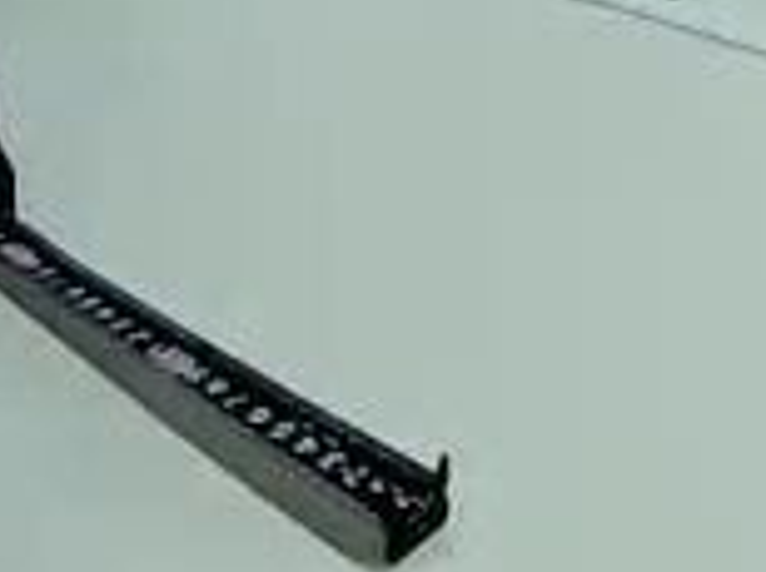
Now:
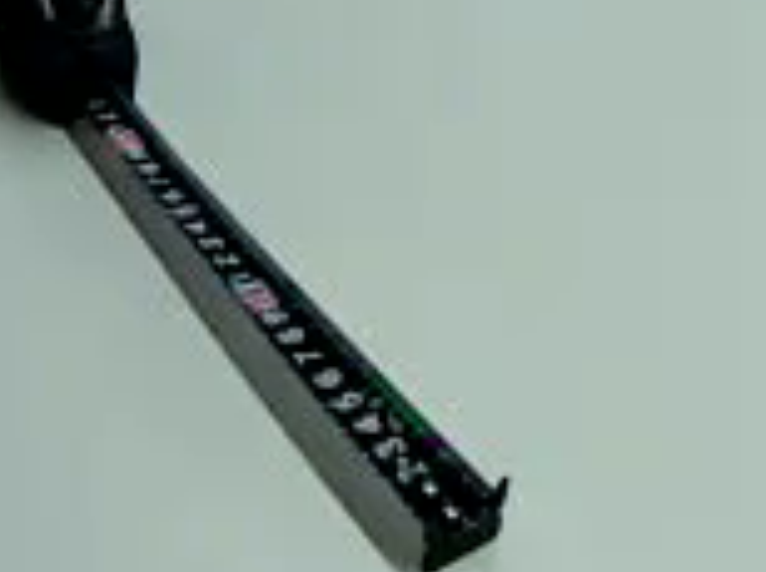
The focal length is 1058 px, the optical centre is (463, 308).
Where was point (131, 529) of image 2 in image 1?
out of view
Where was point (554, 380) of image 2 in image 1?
[464, 385]
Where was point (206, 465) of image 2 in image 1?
[160, 517]
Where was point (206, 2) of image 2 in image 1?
[62, 124]
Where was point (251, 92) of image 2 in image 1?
[123, 193]
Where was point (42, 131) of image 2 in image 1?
out of view
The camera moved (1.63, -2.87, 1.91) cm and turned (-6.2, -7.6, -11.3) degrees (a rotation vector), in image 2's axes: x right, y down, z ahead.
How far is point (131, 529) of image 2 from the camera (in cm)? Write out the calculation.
Same point in image 1: out of view, so can't triangulate
Depth: about 25.7 cm
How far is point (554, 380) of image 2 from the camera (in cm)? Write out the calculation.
Same point in image 1: (464, 385)
Lens distortion: small
Without the rotation = (464, 385) rotated by (6.2, 7.6, 11.3) degrees = (600, 284)
Disparity in y = 284 - 380 = -96 px
Pixels from centre = 284 - 308 = -24 px
Depth = (focal length * move down - pixels from centre * move ahead) / disparity = (1058 * (-2.87) - (-24) * 1.91) / (-96) = (-3036.46 - (-45.84)) / (-96) = -2990.62 / (-96) = 31.2 cm
